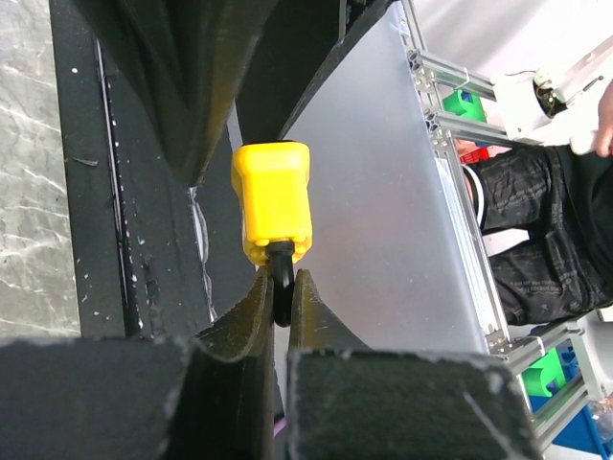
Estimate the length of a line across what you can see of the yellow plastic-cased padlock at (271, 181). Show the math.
True size ≈ 3.4 cm
Opposite edges: (270, 143), (273, 242)
Size in the image = sqrt((273 - 270)^2 + (242 - 143)^2) = 99 px
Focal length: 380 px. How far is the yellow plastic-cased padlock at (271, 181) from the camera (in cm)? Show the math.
Depth = focal length * true size / size in the image = 380 * 3.4 / 99 = 13.1 cm
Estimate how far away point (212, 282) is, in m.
0.35
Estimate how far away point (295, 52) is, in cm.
12.6
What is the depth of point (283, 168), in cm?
12.8
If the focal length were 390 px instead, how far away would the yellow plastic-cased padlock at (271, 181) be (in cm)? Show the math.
Depth = focal length * true size / size in the image = 390 * 3.4 / 99 = 13.4 cm
